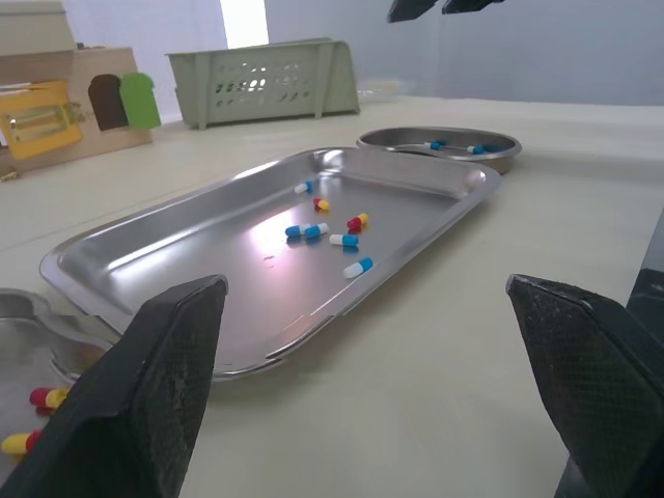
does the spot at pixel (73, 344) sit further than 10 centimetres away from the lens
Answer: yes
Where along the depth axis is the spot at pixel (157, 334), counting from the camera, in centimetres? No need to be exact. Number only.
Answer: 7
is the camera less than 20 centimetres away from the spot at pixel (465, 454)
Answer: yes
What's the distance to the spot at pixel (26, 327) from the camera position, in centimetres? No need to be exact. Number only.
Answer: 21
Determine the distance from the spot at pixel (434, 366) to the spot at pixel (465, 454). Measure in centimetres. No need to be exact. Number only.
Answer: 4
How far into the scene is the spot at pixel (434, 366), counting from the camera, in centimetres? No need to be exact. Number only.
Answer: 18
